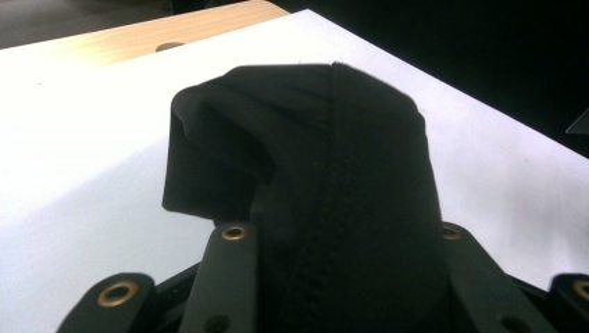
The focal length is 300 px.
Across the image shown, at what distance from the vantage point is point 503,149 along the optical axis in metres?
0.36

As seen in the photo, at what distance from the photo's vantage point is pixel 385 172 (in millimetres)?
74

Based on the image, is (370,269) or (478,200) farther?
(478,200)

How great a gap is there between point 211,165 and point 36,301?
5.01 inches

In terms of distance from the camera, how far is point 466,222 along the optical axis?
26.8cm

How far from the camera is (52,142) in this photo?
0.22 metres

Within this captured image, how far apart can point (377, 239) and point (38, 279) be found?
19.3 centimetres

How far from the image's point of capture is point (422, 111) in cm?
37.4

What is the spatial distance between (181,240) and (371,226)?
0.16m

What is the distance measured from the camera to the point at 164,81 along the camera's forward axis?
0.30m

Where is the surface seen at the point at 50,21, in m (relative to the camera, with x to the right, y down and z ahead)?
(-1.147, -0.684, 1.407)

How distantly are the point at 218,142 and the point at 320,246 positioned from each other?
2.51 inches

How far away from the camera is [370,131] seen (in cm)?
8.0

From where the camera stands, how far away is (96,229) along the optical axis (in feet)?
0.62

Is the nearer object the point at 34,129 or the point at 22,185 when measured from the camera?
the point at 22,185

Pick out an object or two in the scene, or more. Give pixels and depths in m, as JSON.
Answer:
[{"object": "cloth", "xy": [327, 194], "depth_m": 0.069}]

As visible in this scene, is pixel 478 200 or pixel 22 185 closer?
pixel 22 185

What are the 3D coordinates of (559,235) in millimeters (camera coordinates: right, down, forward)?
(253, 66, 286)
